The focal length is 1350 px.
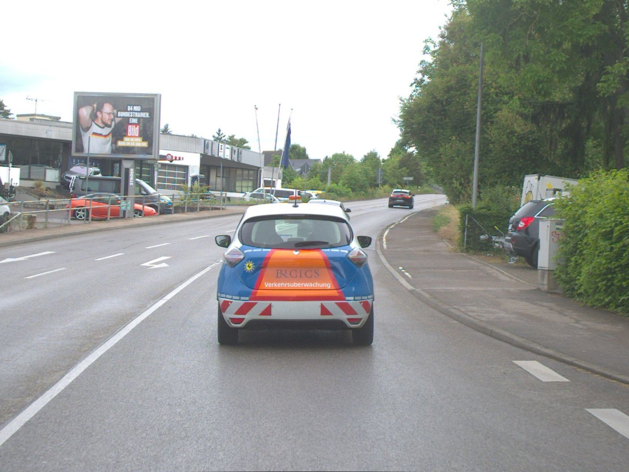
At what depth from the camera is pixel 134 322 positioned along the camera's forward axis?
1694cm

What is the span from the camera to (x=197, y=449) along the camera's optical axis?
334 inches

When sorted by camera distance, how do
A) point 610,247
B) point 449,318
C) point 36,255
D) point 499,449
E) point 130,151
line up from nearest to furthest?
point 499,449, point 449,318, point 610,247, point 36,255, point 130,151

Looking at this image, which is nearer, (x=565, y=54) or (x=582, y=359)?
(x=582, y=359)

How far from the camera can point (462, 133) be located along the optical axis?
64.1m

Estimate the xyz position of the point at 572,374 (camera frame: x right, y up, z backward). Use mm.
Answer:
(2341, -1243, -12233)

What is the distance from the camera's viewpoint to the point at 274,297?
1364 centimetres

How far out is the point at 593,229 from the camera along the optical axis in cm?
2104

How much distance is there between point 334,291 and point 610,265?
697 cm

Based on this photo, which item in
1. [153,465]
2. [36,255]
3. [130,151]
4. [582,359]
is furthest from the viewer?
[130,151]

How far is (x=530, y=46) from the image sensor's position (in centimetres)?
3777

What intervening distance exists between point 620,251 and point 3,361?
31.4 feet

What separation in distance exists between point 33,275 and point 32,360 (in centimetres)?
1153

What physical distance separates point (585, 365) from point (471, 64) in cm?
5090

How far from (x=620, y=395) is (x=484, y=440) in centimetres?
264

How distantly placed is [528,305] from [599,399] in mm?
8671

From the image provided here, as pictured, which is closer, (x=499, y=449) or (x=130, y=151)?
(x=499, y=449)

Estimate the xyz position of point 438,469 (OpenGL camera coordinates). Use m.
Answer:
(0.73, -1.37, -7.97)

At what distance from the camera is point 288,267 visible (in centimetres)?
1371

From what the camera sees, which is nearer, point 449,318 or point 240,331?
point 240,331

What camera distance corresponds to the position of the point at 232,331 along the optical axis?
13834 millimetres

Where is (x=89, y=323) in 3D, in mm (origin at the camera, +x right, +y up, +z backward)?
(-2829, -1085, -16871)

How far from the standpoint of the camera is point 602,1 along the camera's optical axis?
38.2 m
